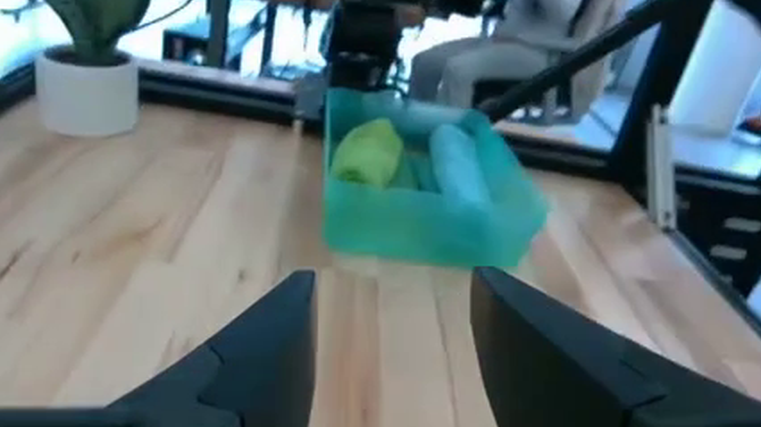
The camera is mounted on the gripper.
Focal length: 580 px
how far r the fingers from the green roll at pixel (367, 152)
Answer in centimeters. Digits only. 42.9
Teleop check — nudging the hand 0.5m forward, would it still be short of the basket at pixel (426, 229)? No.
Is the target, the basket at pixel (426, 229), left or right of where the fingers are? right
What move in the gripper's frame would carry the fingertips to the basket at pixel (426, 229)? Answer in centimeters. 5.9 to the right, 13.0 down and 33.0 forward
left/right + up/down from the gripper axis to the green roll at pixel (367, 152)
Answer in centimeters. 1.6 to the right and 9.2 down
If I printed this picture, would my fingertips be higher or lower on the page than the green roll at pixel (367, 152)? Lower.
